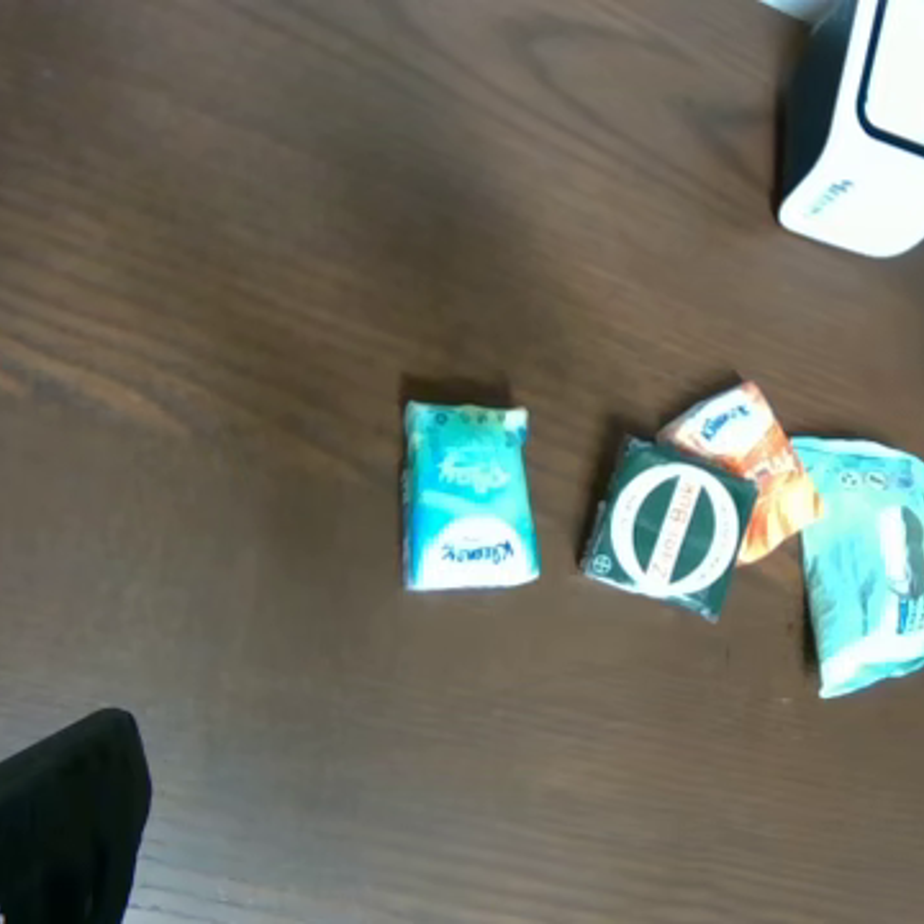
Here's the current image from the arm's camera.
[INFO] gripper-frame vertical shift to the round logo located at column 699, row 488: down 9.6 cm
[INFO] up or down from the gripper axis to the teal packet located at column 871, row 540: down
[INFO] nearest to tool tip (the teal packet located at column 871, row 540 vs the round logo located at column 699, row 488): the round logo
